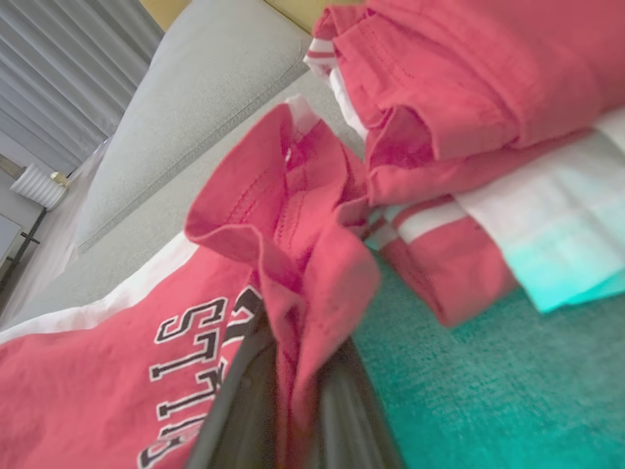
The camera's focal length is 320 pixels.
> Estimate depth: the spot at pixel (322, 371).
Approx. 2.7 in
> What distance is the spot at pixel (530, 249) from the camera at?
Approx. 3.1 in
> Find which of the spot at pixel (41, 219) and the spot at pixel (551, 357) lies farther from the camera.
The spot at pixel (41, 219)
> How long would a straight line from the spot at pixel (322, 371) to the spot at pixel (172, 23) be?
Approx. 106.4 in
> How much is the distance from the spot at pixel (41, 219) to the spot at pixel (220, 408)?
Approx. 152.4 in
